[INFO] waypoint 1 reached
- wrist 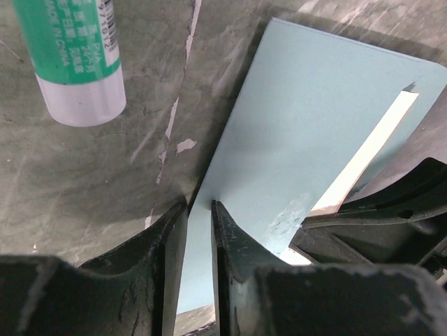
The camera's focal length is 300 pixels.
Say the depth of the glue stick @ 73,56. 2.4 in.
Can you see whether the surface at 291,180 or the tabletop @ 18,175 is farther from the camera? The surface at 291,180.
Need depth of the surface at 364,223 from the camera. 7.8 in.
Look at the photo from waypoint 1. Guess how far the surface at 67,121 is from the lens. 2.8 in.
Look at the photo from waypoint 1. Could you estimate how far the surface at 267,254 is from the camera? 3.3 in.
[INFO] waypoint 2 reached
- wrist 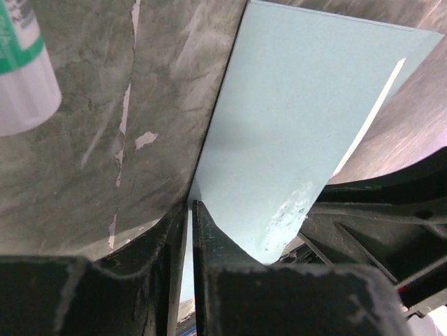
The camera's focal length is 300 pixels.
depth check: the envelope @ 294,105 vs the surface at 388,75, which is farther The surface at 388,75.
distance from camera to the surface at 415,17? 6.8 in.
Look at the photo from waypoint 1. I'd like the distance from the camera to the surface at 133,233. 5.7 in.
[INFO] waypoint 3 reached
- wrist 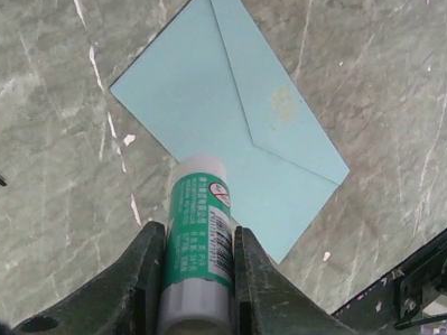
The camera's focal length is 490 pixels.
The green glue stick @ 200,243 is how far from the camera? 5.0 in.
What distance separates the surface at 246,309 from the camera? 3.5 in.
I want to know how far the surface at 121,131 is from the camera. 12.3 in.
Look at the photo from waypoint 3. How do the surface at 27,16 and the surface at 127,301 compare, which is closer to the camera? The surface at 127,301.
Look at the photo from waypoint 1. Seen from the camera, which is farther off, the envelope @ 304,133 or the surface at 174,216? The envelope @ 304,133.
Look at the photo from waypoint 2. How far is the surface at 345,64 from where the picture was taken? 5.5 in.
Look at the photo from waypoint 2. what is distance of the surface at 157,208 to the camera 5.4 in.
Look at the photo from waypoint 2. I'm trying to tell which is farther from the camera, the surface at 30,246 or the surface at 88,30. The surface at 30,246.
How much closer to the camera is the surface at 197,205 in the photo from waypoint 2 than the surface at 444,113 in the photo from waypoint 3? 15.8 in.
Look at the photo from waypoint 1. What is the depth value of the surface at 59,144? 3.7 in.
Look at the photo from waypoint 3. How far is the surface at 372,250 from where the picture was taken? 20.2 in.
